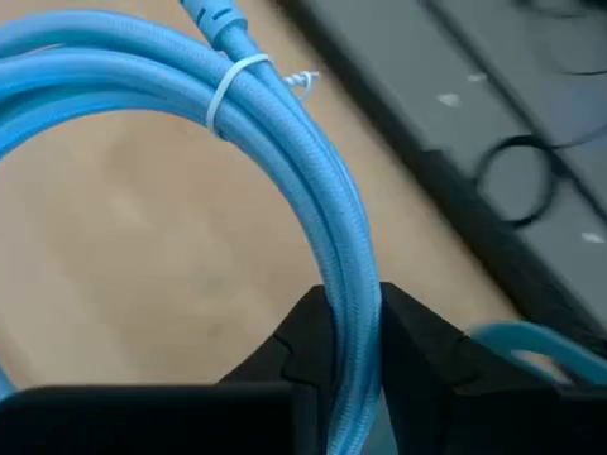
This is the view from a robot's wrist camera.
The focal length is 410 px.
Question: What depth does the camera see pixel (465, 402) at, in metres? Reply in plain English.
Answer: The range from the camera to pixel (465, 402) is 0.053 metres.

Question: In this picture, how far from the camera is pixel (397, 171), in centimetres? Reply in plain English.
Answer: The estimated depth of pixel (397, 171) from the camera is 34.5 centimetres.

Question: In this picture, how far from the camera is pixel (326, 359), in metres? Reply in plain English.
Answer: Pixel (326, 359) sits 0.069 metres from the camera.

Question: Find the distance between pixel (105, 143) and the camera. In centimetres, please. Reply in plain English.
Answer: The depth of pixel (105, 143) is 29.5 centimetres.

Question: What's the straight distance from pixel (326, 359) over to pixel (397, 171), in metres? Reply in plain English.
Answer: The distance separating pixel (326, 359) and pixel (397, 171) is roughly 0.295 metres.

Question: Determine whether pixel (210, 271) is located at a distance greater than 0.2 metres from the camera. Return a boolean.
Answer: true

